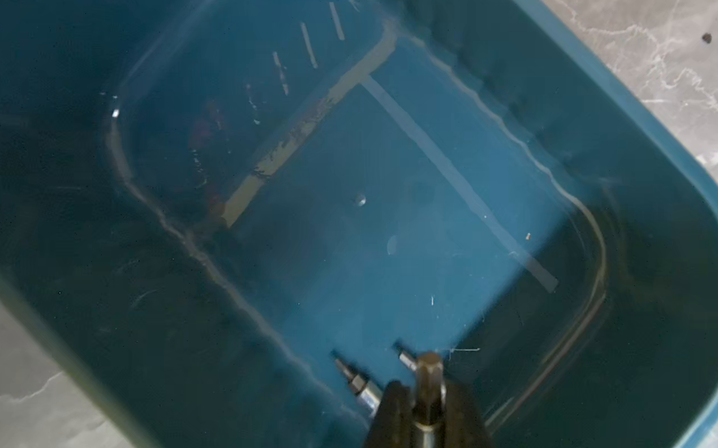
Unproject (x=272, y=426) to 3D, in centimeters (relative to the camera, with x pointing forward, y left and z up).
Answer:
(15.3, 2.9, -6.9)

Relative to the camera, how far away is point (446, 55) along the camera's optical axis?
0.523ft

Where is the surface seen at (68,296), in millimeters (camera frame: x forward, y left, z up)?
(136, 88, -20)

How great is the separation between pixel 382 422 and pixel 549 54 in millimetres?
104

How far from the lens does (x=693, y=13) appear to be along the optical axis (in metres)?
0.148

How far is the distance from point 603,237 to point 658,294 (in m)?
0.033

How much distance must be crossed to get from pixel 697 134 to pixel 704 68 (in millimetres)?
29

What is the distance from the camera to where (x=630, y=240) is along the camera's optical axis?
143 millimetres

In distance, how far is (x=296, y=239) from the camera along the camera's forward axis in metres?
0.180

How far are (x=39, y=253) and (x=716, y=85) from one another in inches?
10.83

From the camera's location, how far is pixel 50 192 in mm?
157

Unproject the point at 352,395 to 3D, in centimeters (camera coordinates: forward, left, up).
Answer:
(17.8, 0.1, -7.0)

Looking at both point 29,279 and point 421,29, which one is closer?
point 29,279

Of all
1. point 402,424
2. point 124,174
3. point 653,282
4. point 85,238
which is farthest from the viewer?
point 124,174

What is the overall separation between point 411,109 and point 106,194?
5.28 inches

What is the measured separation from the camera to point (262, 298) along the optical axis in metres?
0.183

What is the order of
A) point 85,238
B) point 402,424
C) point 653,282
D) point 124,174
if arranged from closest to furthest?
point 402,424 → point 653,282 → point 85,238 → point 124,174

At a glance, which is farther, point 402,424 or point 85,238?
point 85,238

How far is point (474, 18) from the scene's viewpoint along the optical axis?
4.79 inches

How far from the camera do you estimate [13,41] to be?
0.142 metres

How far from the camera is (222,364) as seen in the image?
15.9cm

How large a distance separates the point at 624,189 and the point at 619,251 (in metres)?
0.035
